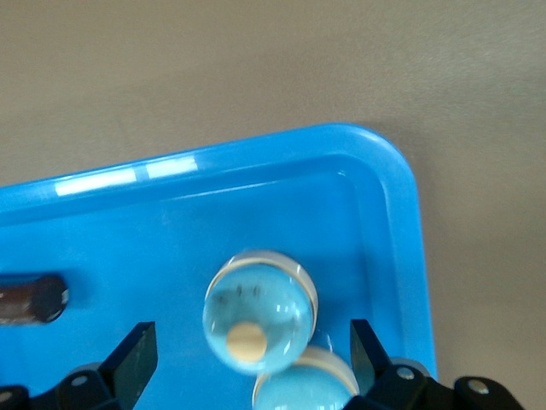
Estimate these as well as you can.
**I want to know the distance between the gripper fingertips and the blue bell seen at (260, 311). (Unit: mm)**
It's 10 millimeters.

